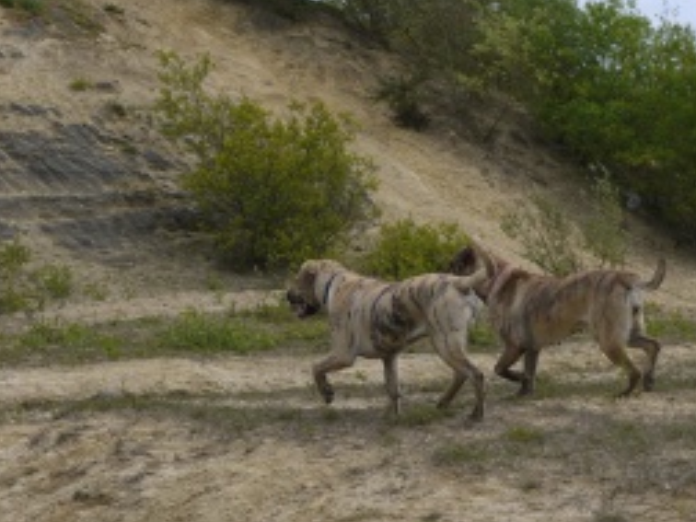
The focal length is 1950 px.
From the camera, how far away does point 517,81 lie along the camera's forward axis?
41.4m

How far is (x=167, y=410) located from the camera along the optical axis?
13.3 m

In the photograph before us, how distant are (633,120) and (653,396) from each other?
26.2 metres

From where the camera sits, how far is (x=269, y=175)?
31219mm

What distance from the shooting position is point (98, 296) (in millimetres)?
28337

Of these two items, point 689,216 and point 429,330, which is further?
point 689,216

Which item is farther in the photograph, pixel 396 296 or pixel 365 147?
pixel 365 147

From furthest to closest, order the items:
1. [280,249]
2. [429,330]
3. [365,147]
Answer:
[365,147] → [280,249] → [429,330]

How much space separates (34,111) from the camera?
34.9 m

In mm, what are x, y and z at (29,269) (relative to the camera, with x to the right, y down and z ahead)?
(-4813, 130, 29151)

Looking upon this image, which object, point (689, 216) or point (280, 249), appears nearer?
point (280, 249)

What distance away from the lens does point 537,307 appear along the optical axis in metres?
13.7

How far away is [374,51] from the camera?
44.0 m

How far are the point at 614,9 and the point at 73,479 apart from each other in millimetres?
29225

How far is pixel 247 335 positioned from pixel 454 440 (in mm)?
9249

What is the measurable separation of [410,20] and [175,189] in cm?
1030

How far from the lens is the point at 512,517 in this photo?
388 inches

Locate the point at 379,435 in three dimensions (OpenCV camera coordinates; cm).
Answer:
(19, 106, 1192)

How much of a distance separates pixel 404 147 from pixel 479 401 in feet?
91.4

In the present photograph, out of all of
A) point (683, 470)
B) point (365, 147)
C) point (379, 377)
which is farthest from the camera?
point (365, 147)

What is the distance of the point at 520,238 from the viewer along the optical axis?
3459 cm

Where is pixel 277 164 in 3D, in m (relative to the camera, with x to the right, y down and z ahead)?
(-1.12, -1.55, 31.20)

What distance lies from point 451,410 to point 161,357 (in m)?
6.78
